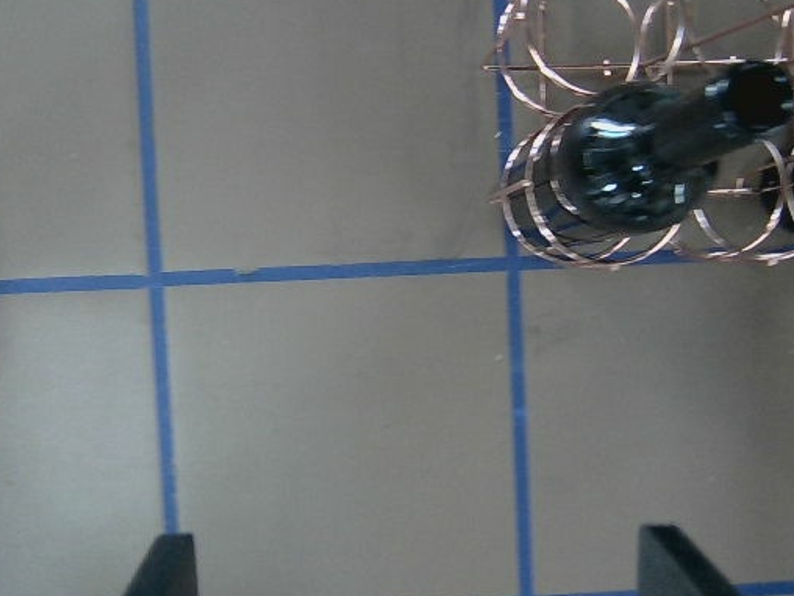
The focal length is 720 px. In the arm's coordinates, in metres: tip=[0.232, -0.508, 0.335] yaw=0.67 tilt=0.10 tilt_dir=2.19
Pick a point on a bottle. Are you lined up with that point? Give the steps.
Bottle: pixel (630, 165)
Where the gripper would land: (375, 368)
Error right in the image ≈ 0.109 m
Error up in the image ≈ 0.109 m
Image right, in the arm's axes = (cos(yaw), sin(yaw)) = (cos(0.67), sin(0.67)) = (0.784, 0.621)
Image up, in the arm's axes = (-sin(yaw), cos(yaw)) = (-0.621, 0.784)
Move = error right × image right + error up × image up = 0.109 × (0.784, 0.621) + 0.109 × (-0.621, 0.784) = (0.018, 0.153) m
Goal = tip + move = (0.232, -0.508) + (0.018, 0.153) = (0.250, -0.355) m
Distance to move = √(0.018² + 0.153²) = 0.154 m
Lined up (within 0.02 m)? 0.154 ≥ 0.02, so no
